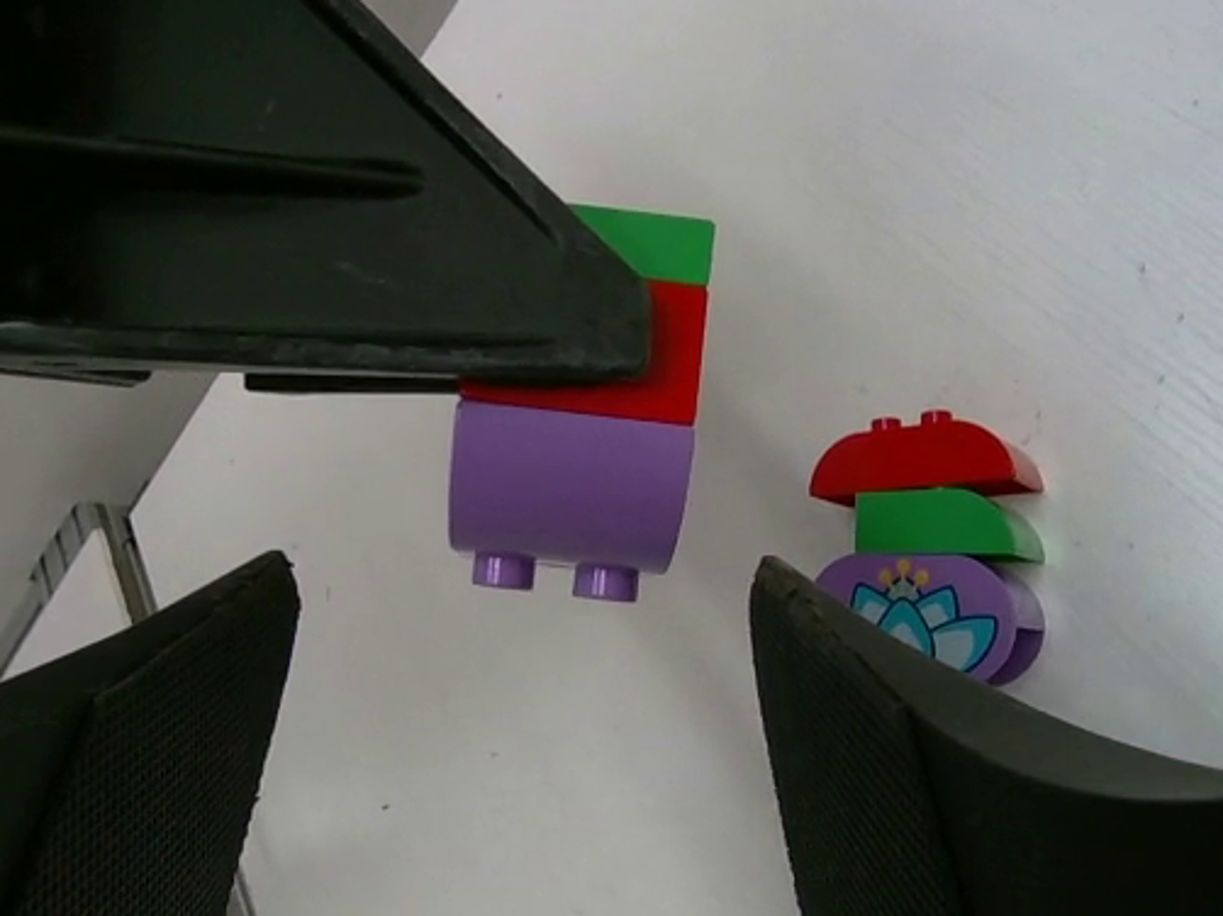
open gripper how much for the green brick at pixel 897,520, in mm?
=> 19 mm
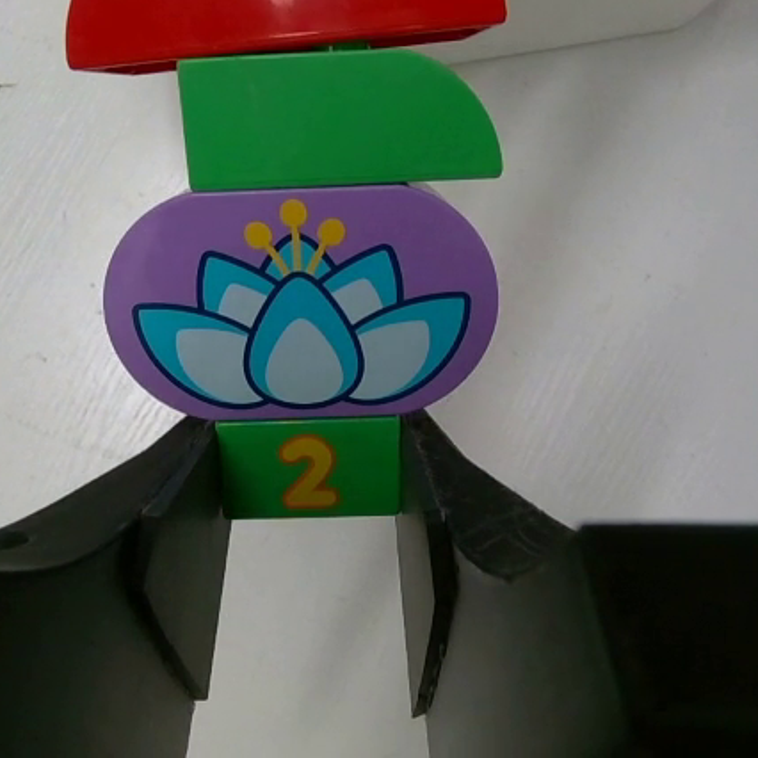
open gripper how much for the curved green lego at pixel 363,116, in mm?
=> 19 mm
